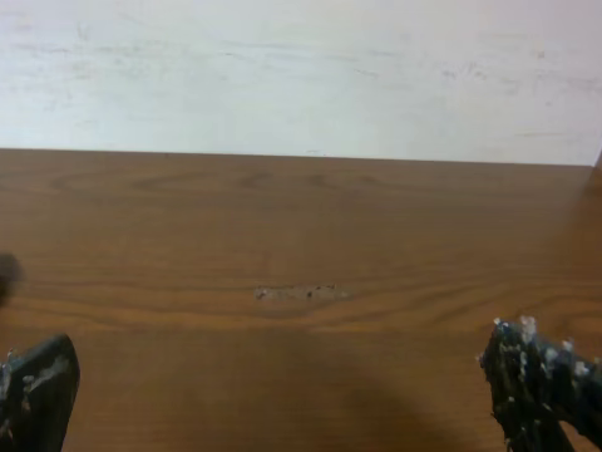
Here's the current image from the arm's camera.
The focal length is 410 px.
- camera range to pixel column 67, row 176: 50 centimeters
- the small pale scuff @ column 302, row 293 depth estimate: 36 centimeters
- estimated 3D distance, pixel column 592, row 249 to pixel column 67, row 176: 63 centimeters
